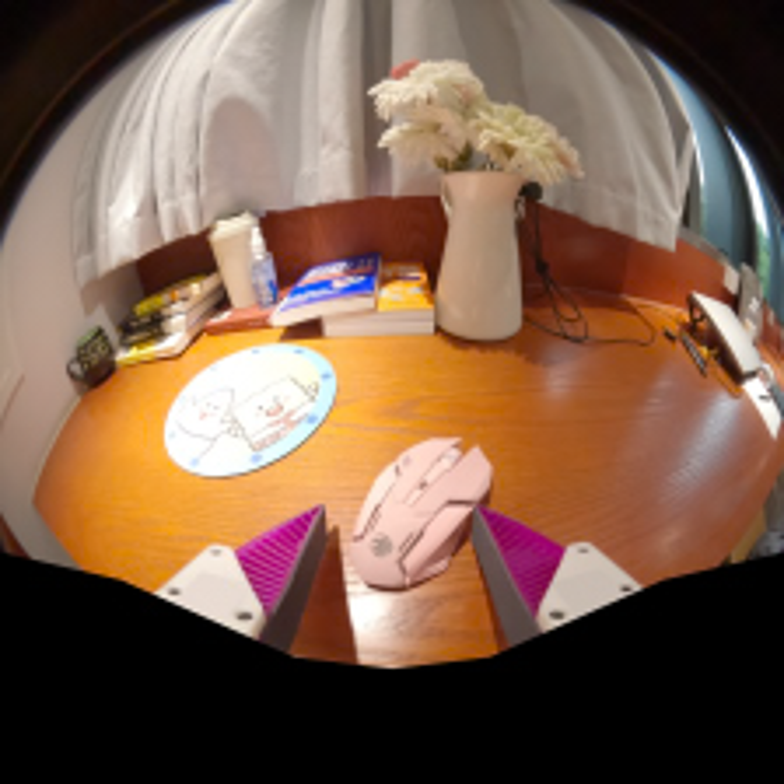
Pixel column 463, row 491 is 3.5 centimetres above the table.
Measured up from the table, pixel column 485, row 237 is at 13.3 centimetres.
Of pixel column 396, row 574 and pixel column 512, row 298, pixel column 396, row 574 is lower.
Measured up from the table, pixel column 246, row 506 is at 0.0 centimetres.
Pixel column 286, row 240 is 11.0 centimetres above the table.
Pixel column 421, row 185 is 19.3 centimetres above the table.
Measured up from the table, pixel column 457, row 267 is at 9.0 centimetres.
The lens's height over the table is 20.1 centimetres.
